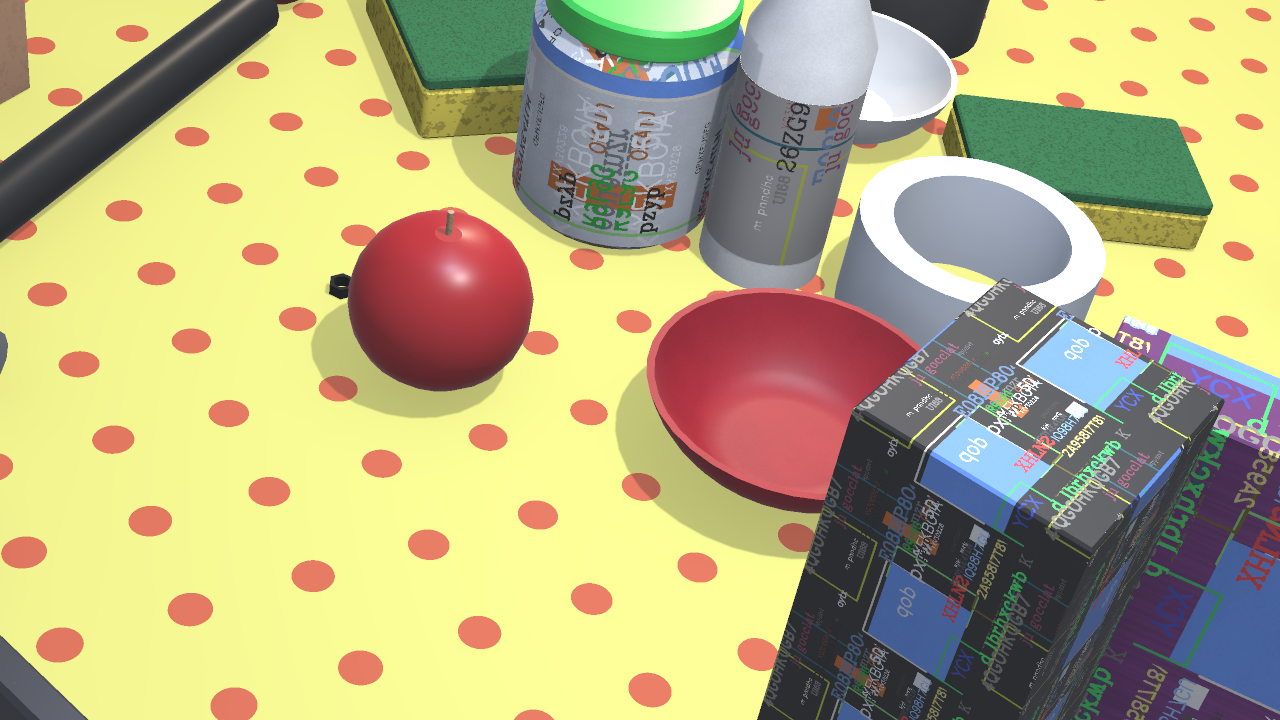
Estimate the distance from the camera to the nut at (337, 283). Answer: About 77.6 cm from the camera.
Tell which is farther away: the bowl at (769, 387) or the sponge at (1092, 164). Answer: The sponge is deeper.
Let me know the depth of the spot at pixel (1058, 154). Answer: I'd say 88.8 cm.
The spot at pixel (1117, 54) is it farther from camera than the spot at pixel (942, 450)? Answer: yes
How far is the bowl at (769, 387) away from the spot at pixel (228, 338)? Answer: They're about 21.4 cm apart.
